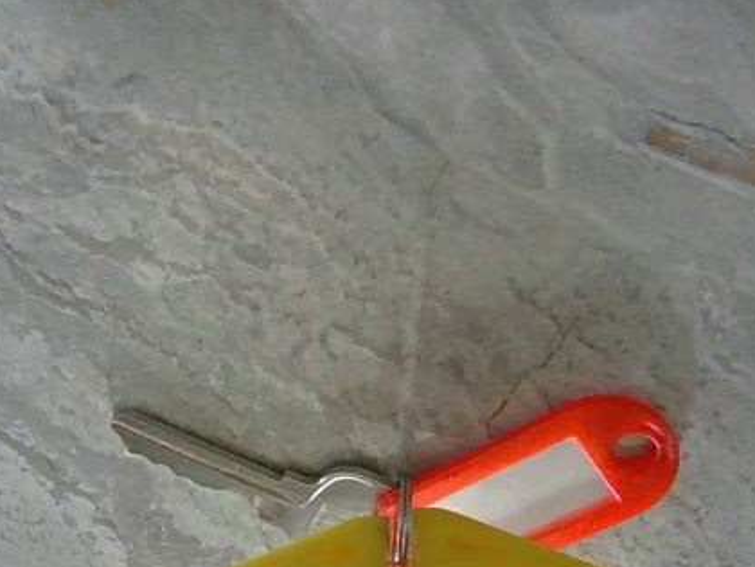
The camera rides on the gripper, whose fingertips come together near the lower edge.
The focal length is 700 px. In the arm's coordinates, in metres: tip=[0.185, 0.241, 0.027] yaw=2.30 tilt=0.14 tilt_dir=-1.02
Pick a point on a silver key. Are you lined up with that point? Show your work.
Silver key: at (310, 503)
Going straight down, the gripper lands at: (415, 469)
Gap right in the picture ≈ -0.017 m
Gap up in the picture ≈ -0.009 m
Picture right, in the arm's axes = (cos(yaw), sin(yaw)) = (cos(2.30), sin(2.30)) = (-0.666, 0.746)
Picture up, in the arm's axes = (-sin(yaw), cos(yaw)) = (-0.746, -0.666)
Move = gap right × picture right + gap up × picture up = -0.017 × (-0.666, 0.746) + (-0.009) × (-0.746, -0.666) = (0.018, -0.007) m
New position = tip + move = (0.185, 0.241) + (0.018, -0.007) = (0.203, 0.234) m
Distance to move = √(0.018² + (-0.007)²) = 0.019 m
Lined up (within 0.02 m)? 0.019 < 0.02, so yes
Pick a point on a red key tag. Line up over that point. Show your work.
Red key tag: at (577, 472)
Going straight down, the gripper lands at: (415, 469)
Gap right in the picture ≈ 0.024 m
Gap up in the picture ≈ 0.001 m
Picture right, in the arm's axes = (cos(yaw), sin(yaw)) = (cos(2.30), sin(2.30)) = (-0.666, 0.746)
Picture up, in the arm's axes = (-sin(yaw), cos(yaw)) = (-0.746, -0.666)
Move = gap right × picture right + gap up × picture up = 0.024 × (-0.666, 0.746) + 0.001 × (-0.746, -0.666) = (-0.017, 0.017) m
New position = tip + move = (0.185, 0.241) + (-0.017, 0.017) = (0.168, 0.258) m
Distance to move = √((-0.017)² + 0.017²) = 0.024 m
Lined up before moving (within 0.02 m)? 0.024 ≥ 0.02, so no
